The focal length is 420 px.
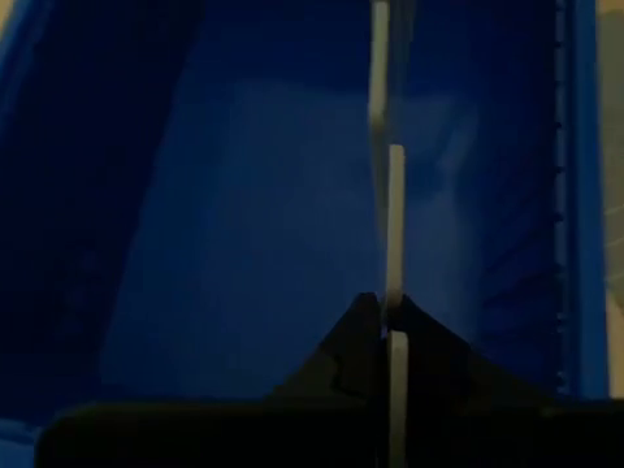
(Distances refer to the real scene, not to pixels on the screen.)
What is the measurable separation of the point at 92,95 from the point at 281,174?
183 millimetres

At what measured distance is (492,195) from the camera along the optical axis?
39.4 cm

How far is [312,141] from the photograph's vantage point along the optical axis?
0.451m

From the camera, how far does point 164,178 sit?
46.6cm

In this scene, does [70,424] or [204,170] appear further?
[204,170]

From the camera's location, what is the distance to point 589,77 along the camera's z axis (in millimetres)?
279

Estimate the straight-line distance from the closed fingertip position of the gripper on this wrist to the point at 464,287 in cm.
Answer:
29.7

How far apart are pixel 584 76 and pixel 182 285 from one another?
386 millimetres

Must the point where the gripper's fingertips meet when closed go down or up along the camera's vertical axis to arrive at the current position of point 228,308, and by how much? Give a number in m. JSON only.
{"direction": "down", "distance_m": 0.052}

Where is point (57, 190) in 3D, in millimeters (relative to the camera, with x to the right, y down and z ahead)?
(-212, -36, 371)

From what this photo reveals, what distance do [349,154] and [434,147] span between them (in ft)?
0.290

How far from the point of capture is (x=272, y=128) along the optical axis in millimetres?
464

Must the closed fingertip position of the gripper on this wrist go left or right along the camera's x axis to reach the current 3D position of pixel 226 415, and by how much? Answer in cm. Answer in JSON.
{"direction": "left", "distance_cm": 2.7}

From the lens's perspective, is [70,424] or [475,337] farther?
[475,337]

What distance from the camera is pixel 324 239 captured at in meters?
0.416

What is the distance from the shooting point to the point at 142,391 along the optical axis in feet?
1.302

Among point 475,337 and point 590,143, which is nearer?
point 590,143

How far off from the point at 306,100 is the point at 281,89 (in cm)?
3.3

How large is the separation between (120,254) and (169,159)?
0.113m

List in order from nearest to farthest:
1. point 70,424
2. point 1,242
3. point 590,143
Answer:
1. point 70,424
2. point 590,143
3. point 1,242

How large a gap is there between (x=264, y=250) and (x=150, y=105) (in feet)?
0.653

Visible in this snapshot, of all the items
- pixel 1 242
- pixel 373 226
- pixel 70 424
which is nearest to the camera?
pixel 70 424

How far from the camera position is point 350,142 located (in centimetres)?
44.3

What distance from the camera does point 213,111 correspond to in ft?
1.581

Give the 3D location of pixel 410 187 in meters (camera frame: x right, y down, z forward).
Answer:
(0.099, -0.046, 0.415)

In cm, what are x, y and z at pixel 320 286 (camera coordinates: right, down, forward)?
(0.9, 5.0, 40.3)

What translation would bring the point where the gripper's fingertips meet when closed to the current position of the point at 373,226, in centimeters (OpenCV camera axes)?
(4.1, -2.7, 30.3)
